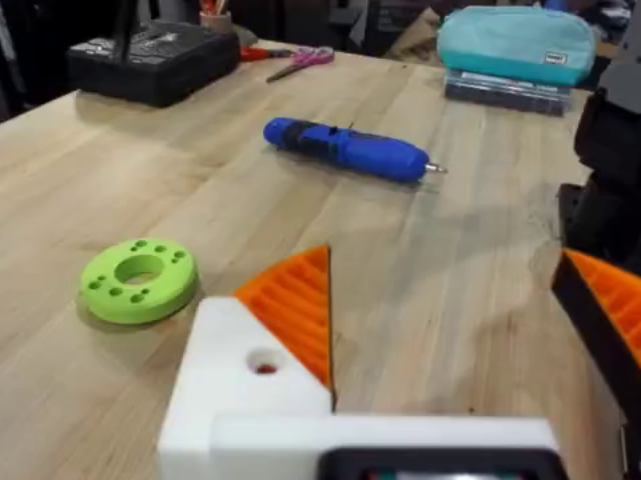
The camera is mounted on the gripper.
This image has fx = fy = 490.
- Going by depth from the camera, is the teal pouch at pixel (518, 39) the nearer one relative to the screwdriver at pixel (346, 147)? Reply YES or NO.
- NO.
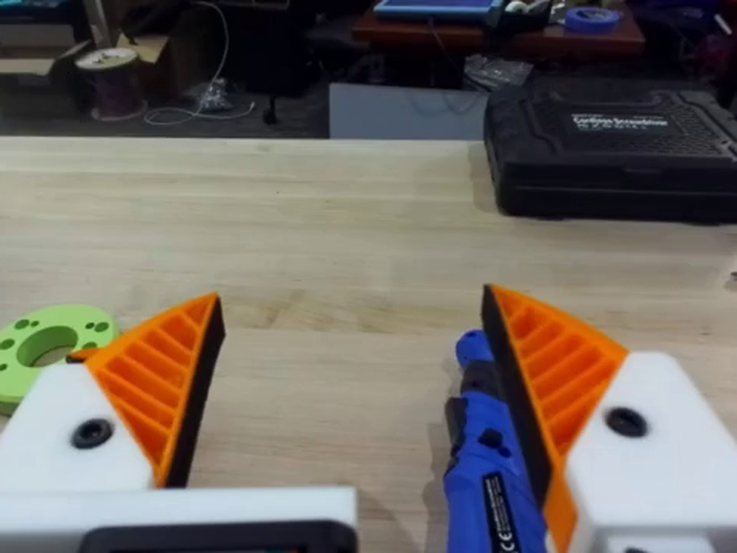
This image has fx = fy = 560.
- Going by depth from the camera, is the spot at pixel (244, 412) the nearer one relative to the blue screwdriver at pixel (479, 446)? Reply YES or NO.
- NO.
